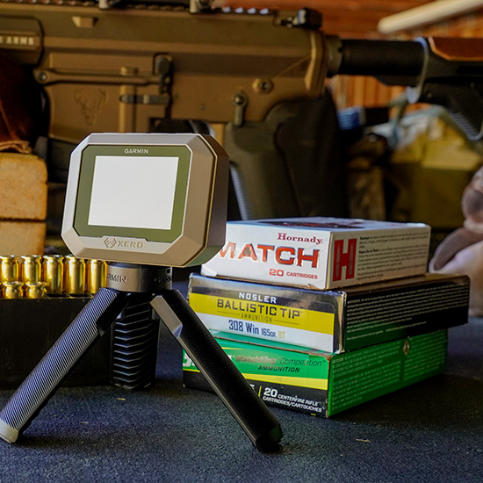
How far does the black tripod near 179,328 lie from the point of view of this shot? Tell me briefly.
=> Around 46.7cm.
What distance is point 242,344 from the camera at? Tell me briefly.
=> Approximately 55.6cm.
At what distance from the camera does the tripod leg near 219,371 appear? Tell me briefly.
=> It's 46.7cm away.
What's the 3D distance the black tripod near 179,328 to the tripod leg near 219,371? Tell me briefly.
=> About 2.8cm apart.
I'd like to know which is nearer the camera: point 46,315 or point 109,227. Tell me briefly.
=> It's point 109,227.
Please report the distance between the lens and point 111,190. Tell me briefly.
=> The camera is 47.3cm from point 111,190.
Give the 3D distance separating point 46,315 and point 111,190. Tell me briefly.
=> Roughly 12.2cm.
